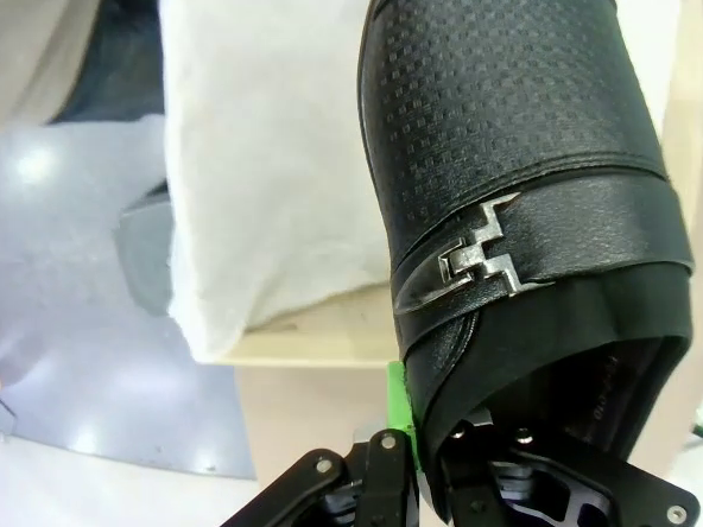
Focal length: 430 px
From the surface at (x=11, y=519) to the shoe seen at (x=525, y=213) it is 146.5 inches.
The photo places the shoe seen at (x=525, y=213) at a depth of 3.6 inches.
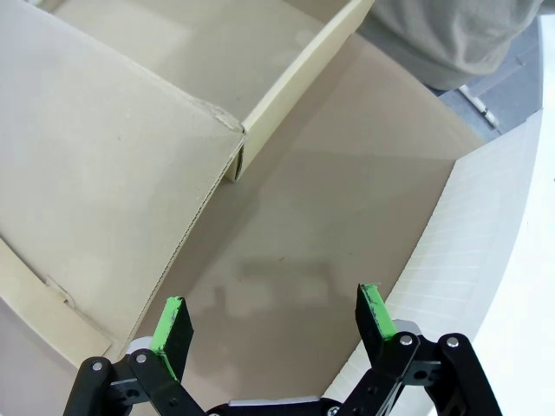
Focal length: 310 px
From the surface at (x=237, y=42) to the lid seen at (x=96, y=165) it is 7.8 inches.
The photo places the lid seen at (x=96, y=165) at a depth of 6.7 inches.
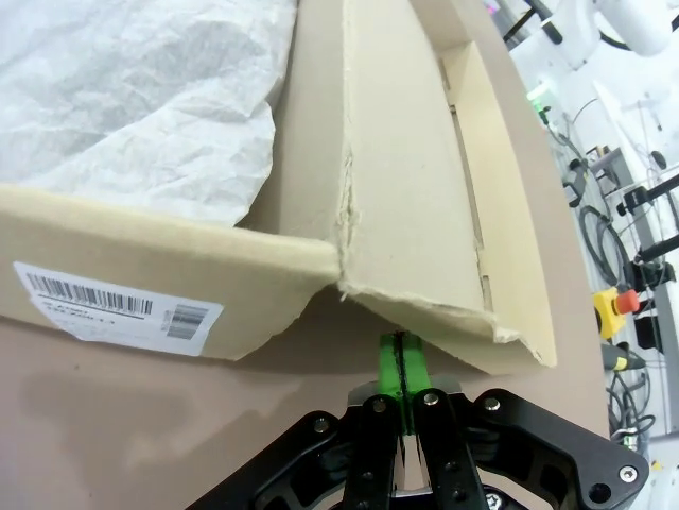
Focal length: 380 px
From the surface at (x=551, y=77) to the white barcode label seen at (x=118, y=304) it is 31.9 inches.
The photo places the white barcode label seen at (x=118, y=304) at a depth of 3.2 inches.
